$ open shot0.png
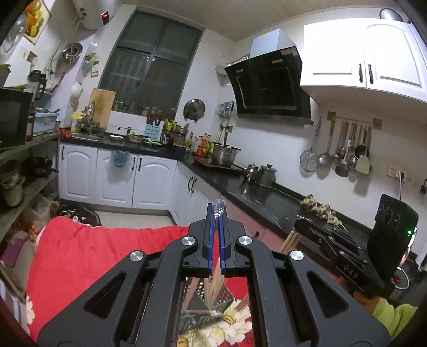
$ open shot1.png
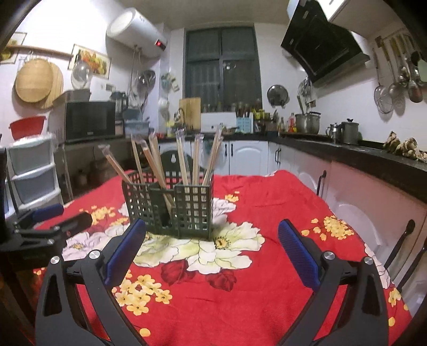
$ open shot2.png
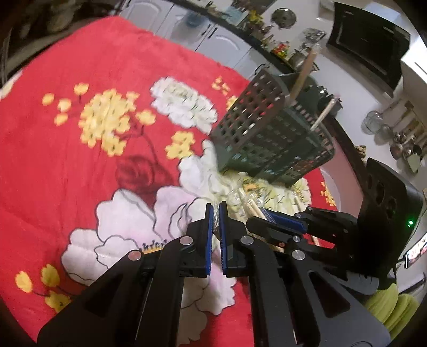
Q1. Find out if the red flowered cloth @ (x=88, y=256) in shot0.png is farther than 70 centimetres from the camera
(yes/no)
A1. No

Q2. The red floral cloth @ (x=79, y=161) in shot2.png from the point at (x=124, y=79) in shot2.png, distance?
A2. 14.0 centimetres

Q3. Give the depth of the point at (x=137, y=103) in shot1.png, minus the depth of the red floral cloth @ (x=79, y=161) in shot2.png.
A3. 177.3 centimetres

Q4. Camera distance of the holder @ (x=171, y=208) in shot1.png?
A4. 29.1 centimetres

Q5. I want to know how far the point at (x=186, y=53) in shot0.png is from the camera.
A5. 194.8 centimetres

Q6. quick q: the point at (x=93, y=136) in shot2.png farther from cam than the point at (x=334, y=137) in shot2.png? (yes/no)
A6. No

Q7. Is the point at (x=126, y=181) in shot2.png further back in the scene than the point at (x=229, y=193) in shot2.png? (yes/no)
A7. No

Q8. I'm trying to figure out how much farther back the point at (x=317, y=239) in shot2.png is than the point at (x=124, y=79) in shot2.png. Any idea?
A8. 7.9 centimetres

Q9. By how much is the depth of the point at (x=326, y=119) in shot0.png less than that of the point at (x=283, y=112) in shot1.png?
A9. 102.1 centimetres

